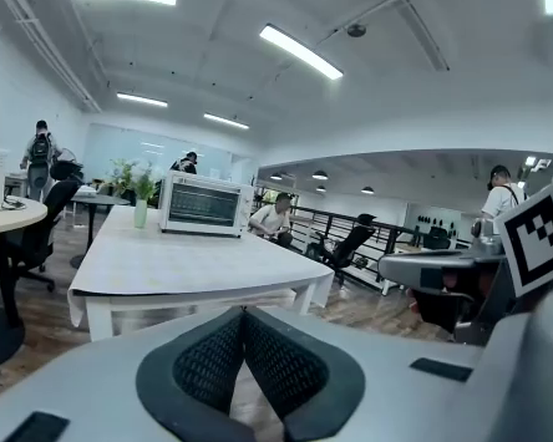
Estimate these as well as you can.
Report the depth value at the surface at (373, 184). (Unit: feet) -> 17.2 feet
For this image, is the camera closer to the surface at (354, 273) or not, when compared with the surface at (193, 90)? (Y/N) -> Y
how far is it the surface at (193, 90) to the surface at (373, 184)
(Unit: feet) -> 19.2 feet
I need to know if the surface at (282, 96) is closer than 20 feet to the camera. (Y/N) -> Y
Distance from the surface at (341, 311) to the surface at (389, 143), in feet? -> 10.6 feet
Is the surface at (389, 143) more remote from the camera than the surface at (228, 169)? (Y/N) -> N
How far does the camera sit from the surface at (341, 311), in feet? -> 6.9 feet
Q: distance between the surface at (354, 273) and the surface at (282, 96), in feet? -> 16.2 feet
